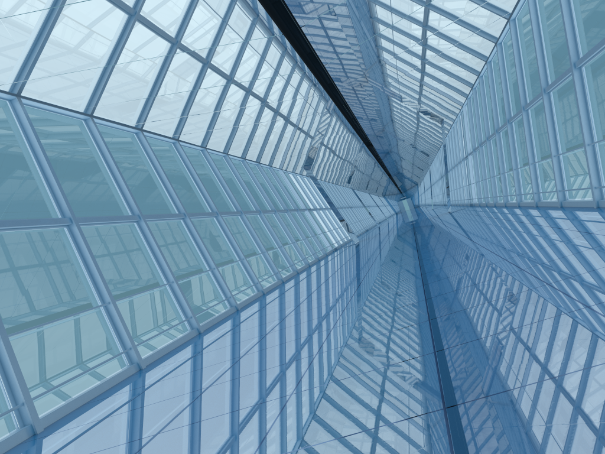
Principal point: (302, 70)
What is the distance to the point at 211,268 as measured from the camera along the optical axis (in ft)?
35.6

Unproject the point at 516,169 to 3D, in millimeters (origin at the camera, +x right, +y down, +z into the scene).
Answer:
(5816, 2669, 13584)

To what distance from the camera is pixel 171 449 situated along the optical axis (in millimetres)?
3073

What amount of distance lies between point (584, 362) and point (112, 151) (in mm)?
40983

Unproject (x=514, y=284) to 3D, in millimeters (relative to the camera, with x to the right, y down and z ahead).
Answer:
(1893, 1902, 4458)

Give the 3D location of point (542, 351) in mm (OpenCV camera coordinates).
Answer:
(1285, 1503, 2682)

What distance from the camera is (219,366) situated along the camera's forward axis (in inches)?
204

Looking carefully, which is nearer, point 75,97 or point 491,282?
point 491,282

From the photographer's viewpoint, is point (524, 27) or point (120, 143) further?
point (120, 143)

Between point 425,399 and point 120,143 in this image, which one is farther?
point 120,143

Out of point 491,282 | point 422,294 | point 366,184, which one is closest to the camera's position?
point 491,282

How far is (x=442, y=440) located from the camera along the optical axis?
2073mm

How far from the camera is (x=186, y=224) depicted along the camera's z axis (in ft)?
36.7

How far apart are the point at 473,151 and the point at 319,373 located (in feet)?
64.0

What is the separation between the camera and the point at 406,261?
9182 millimetres

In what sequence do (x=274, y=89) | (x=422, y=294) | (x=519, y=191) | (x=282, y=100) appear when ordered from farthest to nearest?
(x=519, y=191) > (x=282, y=100) > (x=274, y=89) > (x=422, y=294)

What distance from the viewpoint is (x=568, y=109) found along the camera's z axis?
24.8 m

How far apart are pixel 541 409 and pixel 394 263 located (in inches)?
305

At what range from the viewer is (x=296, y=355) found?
4.50 metres

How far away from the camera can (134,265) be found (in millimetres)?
34241

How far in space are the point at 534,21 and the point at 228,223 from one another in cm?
2356

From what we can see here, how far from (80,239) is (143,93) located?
264 centimetres

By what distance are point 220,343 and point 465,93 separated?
16.3 m
